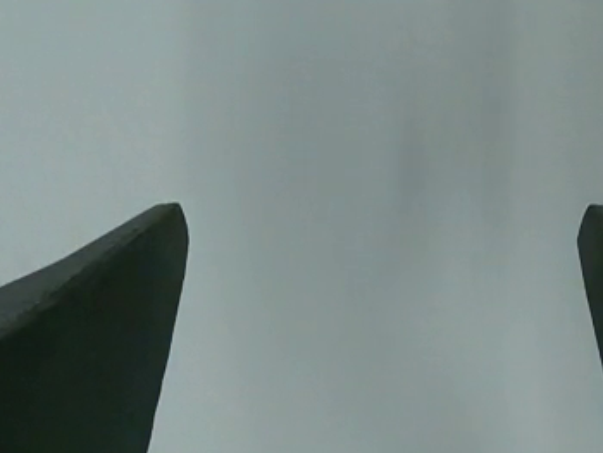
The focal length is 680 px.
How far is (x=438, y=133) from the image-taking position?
1.082ft

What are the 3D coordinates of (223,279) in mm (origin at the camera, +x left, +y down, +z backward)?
(40, 28, -359)

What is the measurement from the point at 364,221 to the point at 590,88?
4.99 inches

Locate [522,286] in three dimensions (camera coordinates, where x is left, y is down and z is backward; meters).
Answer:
(-0.105, 0.029, -0.310)

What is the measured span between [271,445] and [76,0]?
274 millimetres

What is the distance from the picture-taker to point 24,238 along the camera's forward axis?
0.400 meters

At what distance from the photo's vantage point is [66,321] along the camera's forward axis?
0.097m

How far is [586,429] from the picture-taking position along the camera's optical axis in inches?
11.61

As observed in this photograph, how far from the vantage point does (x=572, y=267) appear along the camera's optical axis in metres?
0.303

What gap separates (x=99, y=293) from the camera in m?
0.106

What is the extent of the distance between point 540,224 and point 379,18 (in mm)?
134

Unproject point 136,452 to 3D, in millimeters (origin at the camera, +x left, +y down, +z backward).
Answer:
(28, 39, -121)

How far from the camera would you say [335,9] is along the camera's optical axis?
354mm

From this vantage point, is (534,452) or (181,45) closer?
(534,452)

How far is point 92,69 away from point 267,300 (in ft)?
0.554

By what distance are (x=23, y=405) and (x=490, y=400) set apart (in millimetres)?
261

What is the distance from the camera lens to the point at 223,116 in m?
0.368

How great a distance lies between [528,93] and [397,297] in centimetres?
11.8

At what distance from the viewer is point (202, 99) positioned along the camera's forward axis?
0.373 meters
